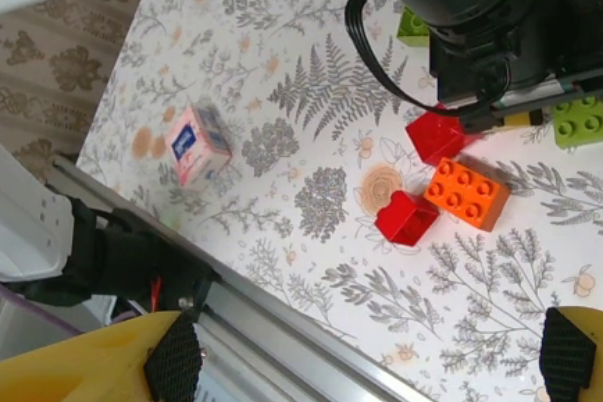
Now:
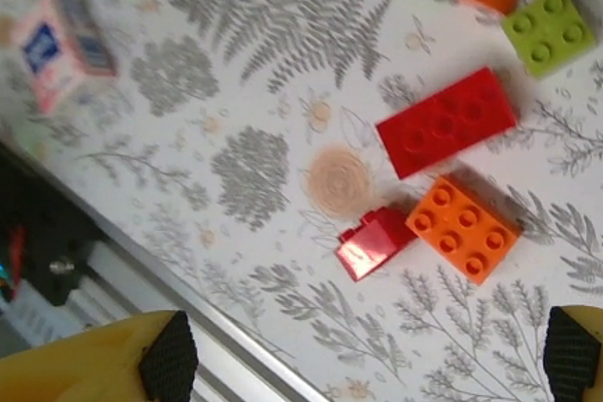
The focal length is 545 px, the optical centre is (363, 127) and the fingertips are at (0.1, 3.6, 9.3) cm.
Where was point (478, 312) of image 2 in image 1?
[488, 262]
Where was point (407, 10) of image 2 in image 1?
[417, 63]
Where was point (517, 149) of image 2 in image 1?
[498, 134]
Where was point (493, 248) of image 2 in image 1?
[482, 194]
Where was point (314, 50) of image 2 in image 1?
[360, 105]
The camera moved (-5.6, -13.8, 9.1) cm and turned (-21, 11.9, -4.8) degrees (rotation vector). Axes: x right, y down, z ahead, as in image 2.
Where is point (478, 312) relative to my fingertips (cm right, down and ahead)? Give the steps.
Match in image 1: (488, 262)
Lens distortion: small
Corrected for the turn = (488, 262) rotated by (21, -11.9, 4.8) degrees = (367, 63)
Disparity in y = 63 - 312 = -249 px
Pixels from centre = 63 - 127 = -64 px
Depth = (focal length * move down - pixels from centre * move ahead) / disparity = (545 * (-13.8) - (-64) * 9.1) / (-249) = (-7521 - (-582.4)) / (-249) = -6938.6 / (-249) = 27.9 cm
Right of the camera = (x - centre x) * depth / focal length = (478 - 363) * 27.9 / 545 = 5.9 cm
Down from the camera = (y - centre y) * depth / focal length = (312 - 127) * 27.9 / 545 = 9.5 cm
Offset = (right, down, depth) - fingertips = (5.9, 9.5, 27.9) - (0.1, 3.6, 9.3) = (5.8, 5.9, 18.6) cm
Between the fingers? no
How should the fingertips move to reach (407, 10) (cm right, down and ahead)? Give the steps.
Match in image 1: (417, 63)
Lens distortion: small
Corrected for the turn = (417, 63) rotated by (21, -11.9, 4.8) degrees = (317, -159)
Disparity in y = -159 - 10 = -169 px
Pixels from centre = -159 - 127 = -286 px
Depth = (focal length * move down - pixels from centre * move ahead) / disparity = (545 * (-13.8) - (-286) * 9.1) / (-169) = (-7521 - (-2602.6)) / (-169) = -4918.4 / (-169) = 29.1 cm
Right of the camera = (x - centre x) * depth / focal length = (407 - 363) * 29.1 / 545 = 2.3 cm
Down from the camera = (y - centre y) * depth / focal length = (10 - 127) * 29.1 / 545 = -6.2 cm
Offset = (right, down, depth) - fingertips = (2.3, -6.2, 29.1) - (0.1, 3.6, 9.3) = (2.2, -9.8, 19.8) cm
Between the fingers? no
